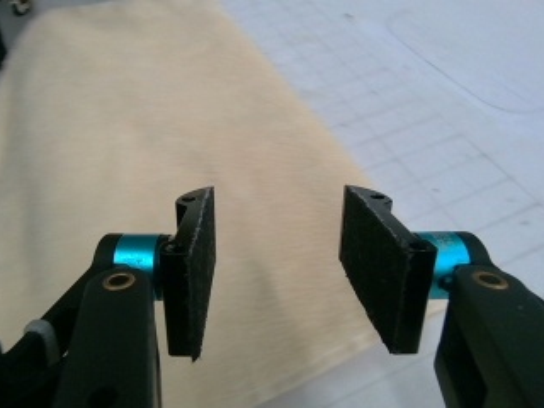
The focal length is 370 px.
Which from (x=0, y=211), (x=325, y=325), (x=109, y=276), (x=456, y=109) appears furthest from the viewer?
(x=456, y=109)

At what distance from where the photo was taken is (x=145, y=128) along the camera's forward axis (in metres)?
0.242

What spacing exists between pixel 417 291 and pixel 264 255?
0.113 metres

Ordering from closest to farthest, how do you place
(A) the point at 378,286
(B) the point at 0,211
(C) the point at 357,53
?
1. (A) the point at 378,286
2. (B) the point at 0,211
3. (C) the point at 357,53

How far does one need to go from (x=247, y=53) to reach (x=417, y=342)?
26.5 centimetres

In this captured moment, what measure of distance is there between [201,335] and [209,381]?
8.0 cm

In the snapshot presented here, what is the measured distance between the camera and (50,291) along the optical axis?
17.1cm

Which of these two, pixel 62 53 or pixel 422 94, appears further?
pixel 62 53

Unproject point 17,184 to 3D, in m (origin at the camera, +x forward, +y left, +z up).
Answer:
(0.212, 0.155, 0.012)

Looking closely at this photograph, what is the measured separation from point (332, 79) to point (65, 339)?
0.251 metres

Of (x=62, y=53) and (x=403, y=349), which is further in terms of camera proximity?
(x=62, y=53)

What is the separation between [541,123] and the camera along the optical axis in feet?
0.791

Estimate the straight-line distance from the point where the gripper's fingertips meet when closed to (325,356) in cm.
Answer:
7.5

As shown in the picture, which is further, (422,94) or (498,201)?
(422,94)

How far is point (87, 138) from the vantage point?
0.773 ft

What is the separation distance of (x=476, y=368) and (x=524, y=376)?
0.054ft

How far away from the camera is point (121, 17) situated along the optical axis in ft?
1.093

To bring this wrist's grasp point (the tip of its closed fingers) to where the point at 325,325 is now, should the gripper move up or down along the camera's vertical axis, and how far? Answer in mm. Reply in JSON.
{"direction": "down", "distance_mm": 47}

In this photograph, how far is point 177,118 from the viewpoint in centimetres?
24.8

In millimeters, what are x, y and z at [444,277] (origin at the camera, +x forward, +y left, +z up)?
(79, -35, -15)

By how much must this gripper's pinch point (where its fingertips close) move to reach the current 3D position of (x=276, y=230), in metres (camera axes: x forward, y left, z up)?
(0.081, -0.003, -0.007)

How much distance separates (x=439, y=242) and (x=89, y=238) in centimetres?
17.1

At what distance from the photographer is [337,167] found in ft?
0.719

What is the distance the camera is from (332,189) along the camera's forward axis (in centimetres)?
20.9

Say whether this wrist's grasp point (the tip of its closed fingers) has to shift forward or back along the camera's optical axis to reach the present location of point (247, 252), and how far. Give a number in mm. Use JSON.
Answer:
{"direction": "forward", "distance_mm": 73}

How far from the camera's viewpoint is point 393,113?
0.815 ft

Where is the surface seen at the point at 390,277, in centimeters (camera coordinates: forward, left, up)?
(8.2, -2.5, -1.6)
